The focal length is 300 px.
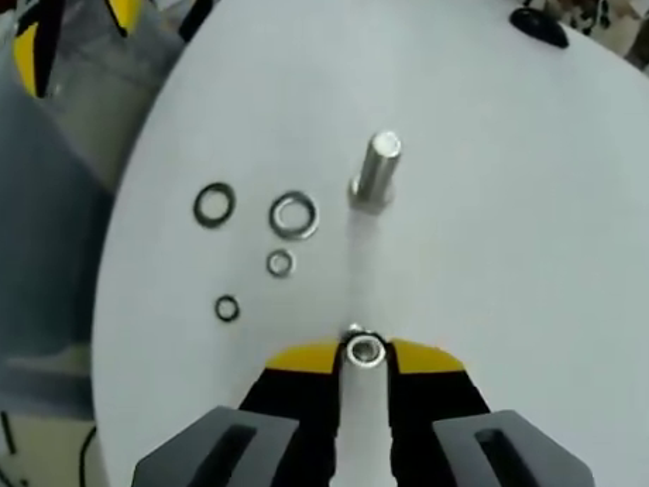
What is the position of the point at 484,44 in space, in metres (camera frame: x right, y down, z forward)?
(0.190, -0.238, 0.263)

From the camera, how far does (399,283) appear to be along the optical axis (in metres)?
0.197

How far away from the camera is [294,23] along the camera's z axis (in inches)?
10.45

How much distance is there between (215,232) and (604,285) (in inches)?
13.67

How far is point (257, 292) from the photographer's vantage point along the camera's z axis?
19.6cm

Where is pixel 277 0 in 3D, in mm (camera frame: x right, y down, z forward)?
(-69, -298, 280)

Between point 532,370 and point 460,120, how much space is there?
8.79 inches

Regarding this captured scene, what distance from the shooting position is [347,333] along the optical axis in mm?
185

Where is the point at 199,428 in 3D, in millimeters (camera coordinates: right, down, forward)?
(-30, 44, 56)

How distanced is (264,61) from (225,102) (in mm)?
61

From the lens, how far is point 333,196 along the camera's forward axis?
0.212m

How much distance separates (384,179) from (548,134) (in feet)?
0.704

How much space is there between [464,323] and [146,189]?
26.7cm

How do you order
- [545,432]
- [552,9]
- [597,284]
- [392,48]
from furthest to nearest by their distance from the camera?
[552,9]
[392,48]
[597,284]
[545,432]

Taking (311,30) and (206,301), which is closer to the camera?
(206,301)

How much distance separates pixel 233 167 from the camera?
0.219m

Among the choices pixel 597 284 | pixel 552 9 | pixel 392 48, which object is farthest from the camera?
pixel 552 9

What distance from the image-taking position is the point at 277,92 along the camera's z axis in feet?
0.780

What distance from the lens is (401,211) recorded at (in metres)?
0.210

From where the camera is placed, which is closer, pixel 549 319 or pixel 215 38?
pixel 549 319

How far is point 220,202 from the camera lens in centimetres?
21.2

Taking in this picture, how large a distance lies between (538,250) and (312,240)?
0.182 m
